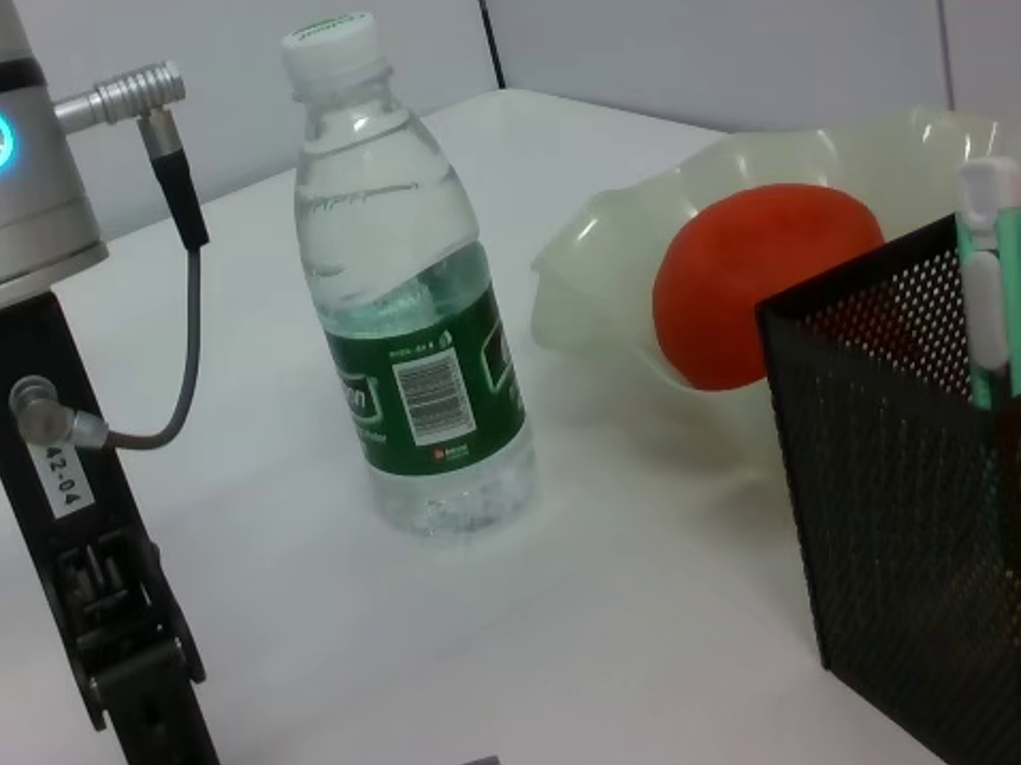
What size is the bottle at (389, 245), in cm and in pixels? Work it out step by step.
Actual span ~ 17.8 cm
Edge pixels: (327, 20), (469, 531)
Apparent span = sqrt((469 - 327)**2 + (531 - 20)**2) = 530 px
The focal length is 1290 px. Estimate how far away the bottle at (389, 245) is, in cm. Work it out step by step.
Depth = focal length * actual span / apparent span = 1290 * 17.8 / 530 = 43.3 cm
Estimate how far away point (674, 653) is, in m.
0.36
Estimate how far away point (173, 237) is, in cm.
84.6
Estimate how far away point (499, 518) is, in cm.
44.1
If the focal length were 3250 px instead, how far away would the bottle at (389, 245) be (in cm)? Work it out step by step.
Depth = focal length * actual span / apparent span = 3250 * 17.8 / 530 = 109.2 cm
